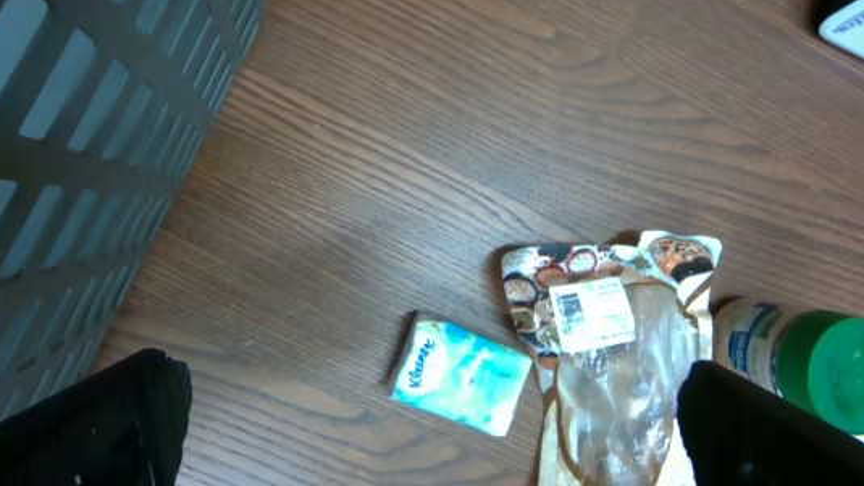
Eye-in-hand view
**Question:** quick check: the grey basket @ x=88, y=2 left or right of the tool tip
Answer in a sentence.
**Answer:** To bring the tool in line with the grey basket @ x=88, y=2, nudge it left.

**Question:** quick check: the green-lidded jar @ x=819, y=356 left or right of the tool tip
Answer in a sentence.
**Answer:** To bring the tool in line with the green-lidded jar @ x=819, y=356, nudge it right.

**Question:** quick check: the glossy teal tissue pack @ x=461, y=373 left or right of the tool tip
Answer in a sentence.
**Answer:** To bring the tool in line with the glossy teal tissue pack @ x=461, y=373, nudge it right.

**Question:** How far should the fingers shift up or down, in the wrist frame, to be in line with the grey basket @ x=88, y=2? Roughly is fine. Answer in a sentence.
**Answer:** In the gripper frame, the vertical correction needed to align with the grey basket @ x=88, y=2 is 60 millimetres up.

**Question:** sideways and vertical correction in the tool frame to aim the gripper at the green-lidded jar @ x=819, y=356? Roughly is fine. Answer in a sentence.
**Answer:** To center the green-lidded jar @ x=819, y=356 on the tool axis, the gripper moves 218 millimetres right and 135 millimetres down.

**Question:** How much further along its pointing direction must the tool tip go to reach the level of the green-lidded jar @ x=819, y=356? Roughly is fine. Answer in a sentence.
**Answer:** The along-axis distance from the fingertips to the green-lidded jar @ x=819, y=356 works out to 150 millimetres.

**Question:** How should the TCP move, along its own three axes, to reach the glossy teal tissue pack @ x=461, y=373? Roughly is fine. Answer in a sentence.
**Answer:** The TCP reaches the glossy teal tissue pack @ x=461, y=373 after a tool-frame translation of 20 millimetres right, 158 millimetres down and 162 millimetres forward.

